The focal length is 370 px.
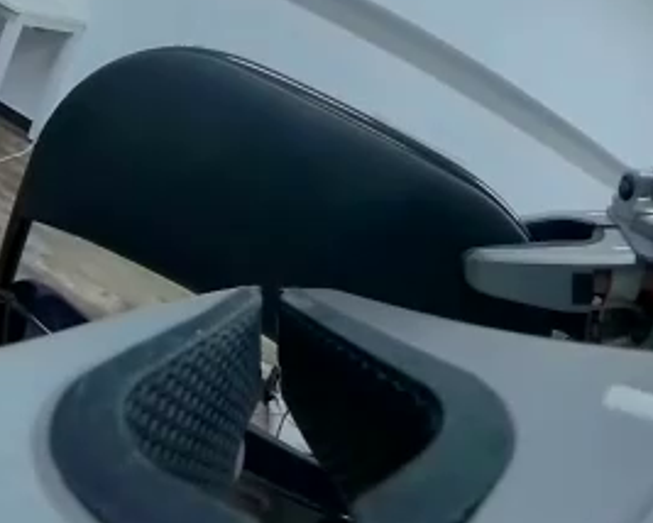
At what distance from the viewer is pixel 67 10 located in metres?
1.305

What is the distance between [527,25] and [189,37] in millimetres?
1834

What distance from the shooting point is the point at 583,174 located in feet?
7.262

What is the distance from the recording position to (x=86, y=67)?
1.529 m

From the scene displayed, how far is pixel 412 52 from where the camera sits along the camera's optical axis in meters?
1.711

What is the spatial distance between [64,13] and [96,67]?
347 millimetres

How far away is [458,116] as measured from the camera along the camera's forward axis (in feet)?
6.267

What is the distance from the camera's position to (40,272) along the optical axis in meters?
1.126

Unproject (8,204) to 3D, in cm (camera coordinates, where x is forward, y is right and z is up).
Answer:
(122.3, -131.0, 12.9)

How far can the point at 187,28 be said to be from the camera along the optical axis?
4.938ft

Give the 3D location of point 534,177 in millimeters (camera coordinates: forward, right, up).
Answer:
(2157, 1286, 432)

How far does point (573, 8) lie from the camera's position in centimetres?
158.4

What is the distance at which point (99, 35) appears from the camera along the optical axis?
145.4 cm

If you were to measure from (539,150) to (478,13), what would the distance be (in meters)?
0.930

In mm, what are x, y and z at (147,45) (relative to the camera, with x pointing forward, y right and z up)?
(1521, -926, 1067)
